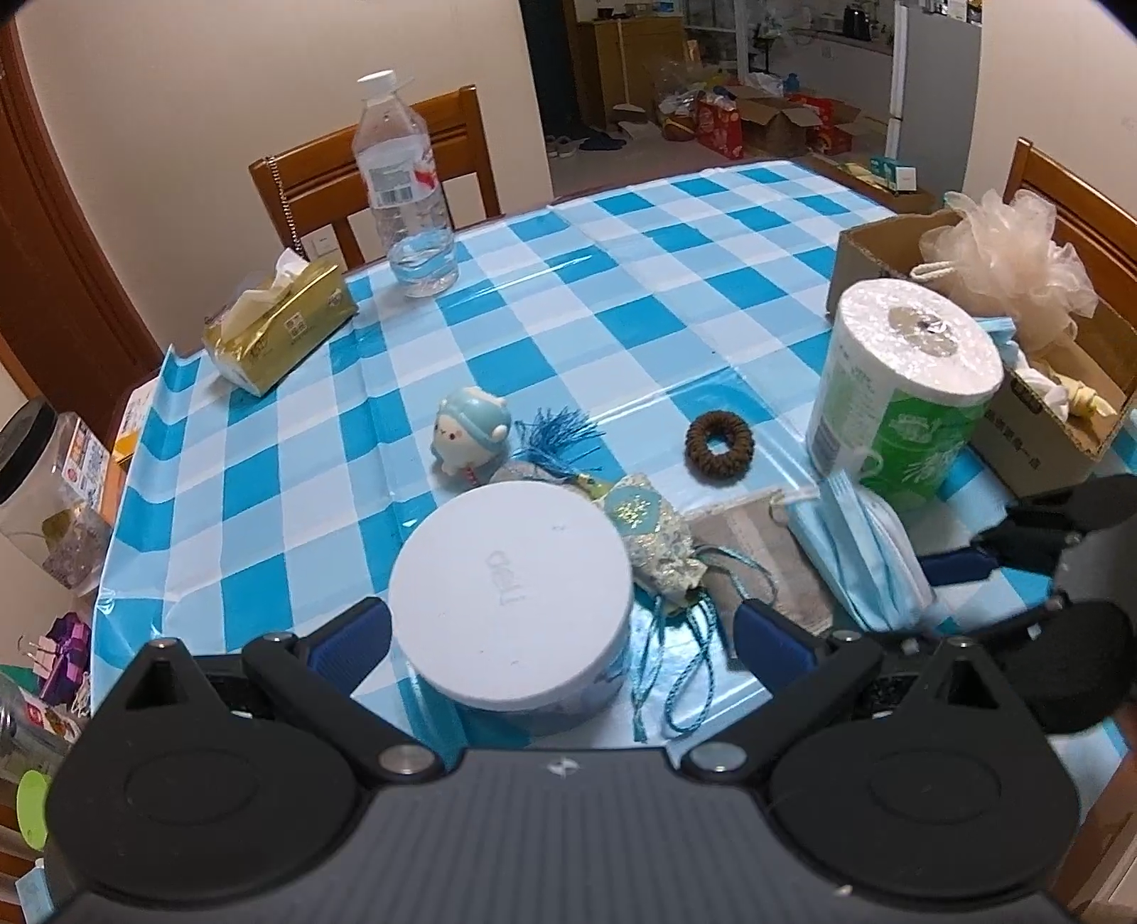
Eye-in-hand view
Before the grasp: does the small plush toy fit within a 7 cm grip aperture?
A: Yes
B: No
A: Yes
